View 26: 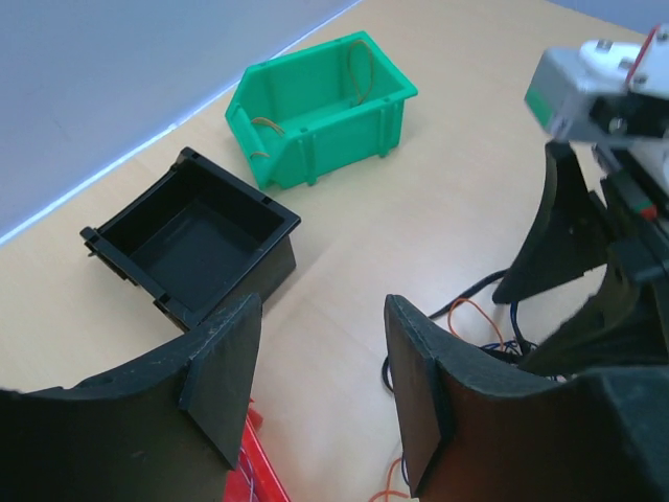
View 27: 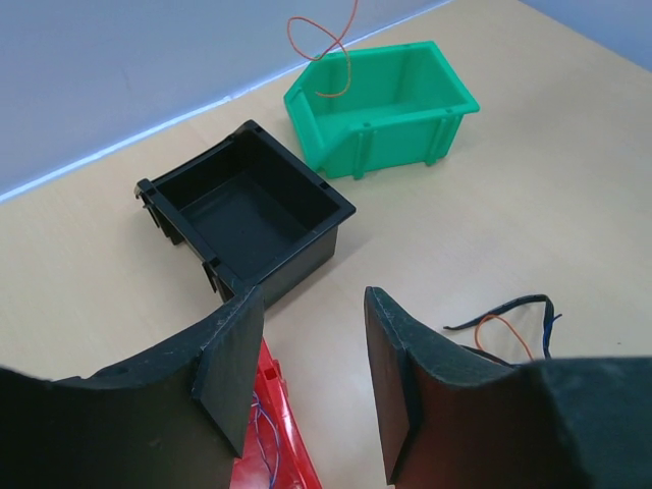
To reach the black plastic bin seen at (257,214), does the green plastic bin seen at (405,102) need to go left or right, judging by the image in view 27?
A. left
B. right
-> A
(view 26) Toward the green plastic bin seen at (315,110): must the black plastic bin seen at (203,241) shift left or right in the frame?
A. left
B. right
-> B
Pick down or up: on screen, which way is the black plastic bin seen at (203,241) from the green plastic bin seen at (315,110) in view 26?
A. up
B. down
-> B
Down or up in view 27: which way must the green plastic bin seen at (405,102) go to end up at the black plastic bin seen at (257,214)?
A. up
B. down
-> B
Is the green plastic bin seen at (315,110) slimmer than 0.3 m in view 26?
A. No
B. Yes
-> B
